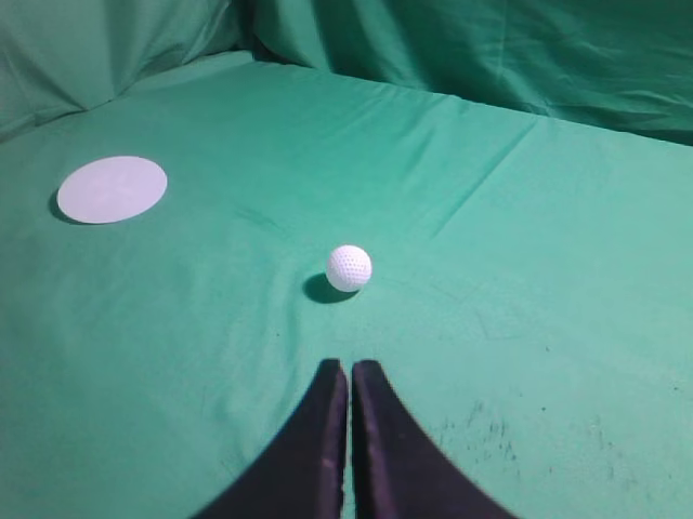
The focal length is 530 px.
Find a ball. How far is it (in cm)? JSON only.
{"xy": [350, 267], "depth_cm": 42.8}
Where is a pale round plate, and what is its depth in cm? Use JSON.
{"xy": [112, 189], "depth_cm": 60.8}
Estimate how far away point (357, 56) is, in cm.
78.8
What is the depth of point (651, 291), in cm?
42.1
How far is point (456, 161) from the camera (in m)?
0.592
